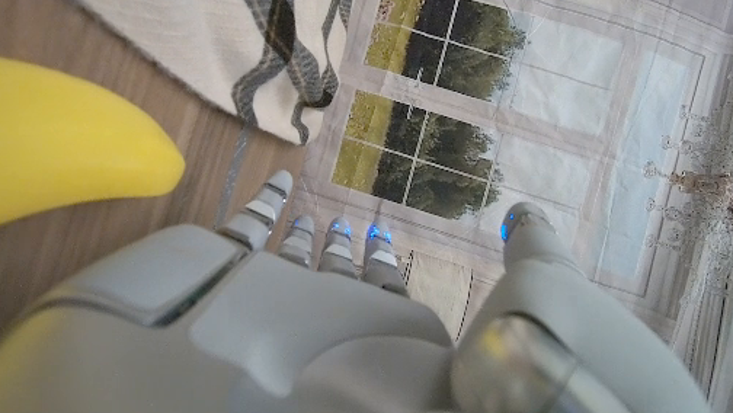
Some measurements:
the depth at the spot at (701, 341)? Round it. Answer in a sentence. Answer: I'd estimate 53 centimeters.
Is the spot at (304, 134) further away from the camera than the spot at (627, 288)? Answer: no
What's the camera depth reading for the spot at (537, 195)? Round it. Answer in a sentence. Answer: I'd say 53 centimeters.
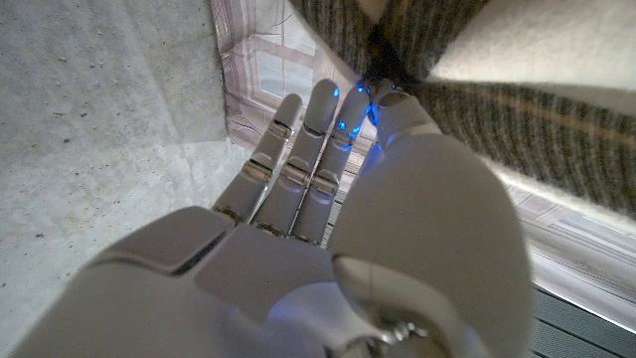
the depth at the spot at (211, 188)? Round it. Answer in a sentence. Answer: I'd estimate 93 centimeters.
Is the spot at (191, 100) further away from the camera than the spot at (247, 26)? Answer: yes
What's the camera depth reading for the spot at (176, 201)? Round it. Answer in a sentence. Answer: I'd say 77 centimeters.
